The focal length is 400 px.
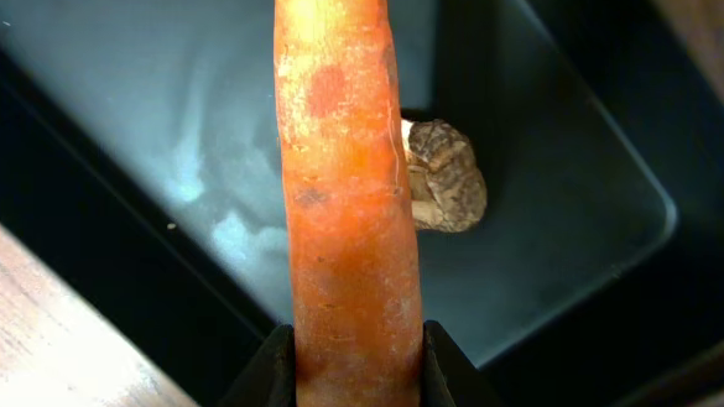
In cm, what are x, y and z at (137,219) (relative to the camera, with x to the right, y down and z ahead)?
(-9.5, 0.7, 17.0)

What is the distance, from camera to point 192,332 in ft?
0.517

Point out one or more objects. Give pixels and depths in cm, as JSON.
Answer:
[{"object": "orange carrot", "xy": [345, 189], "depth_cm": 7.6}, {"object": "black tray", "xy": [556, 165], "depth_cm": 15.4}]

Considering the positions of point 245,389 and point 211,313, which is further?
point 211,313

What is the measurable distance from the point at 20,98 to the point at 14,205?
55 mm

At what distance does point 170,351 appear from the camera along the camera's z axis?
0.475 feet

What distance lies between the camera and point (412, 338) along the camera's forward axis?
8.2cm

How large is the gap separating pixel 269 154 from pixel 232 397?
112mm

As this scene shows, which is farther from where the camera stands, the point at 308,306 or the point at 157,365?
the point at 157,365

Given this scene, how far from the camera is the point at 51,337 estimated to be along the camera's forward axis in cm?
19.1

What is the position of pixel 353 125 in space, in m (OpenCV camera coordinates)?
(-0.002, -0.015, 0.076)

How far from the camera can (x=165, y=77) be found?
15.5 cm

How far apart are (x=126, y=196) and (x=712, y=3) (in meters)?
0.231

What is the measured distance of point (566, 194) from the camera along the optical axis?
0.156 meters

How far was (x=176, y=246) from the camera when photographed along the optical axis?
0.173 meters

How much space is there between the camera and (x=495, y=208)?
16.0 cm

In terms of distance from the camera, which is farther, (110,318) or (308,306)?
(110,318)

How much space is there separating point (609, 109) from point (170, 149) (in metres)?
0.170
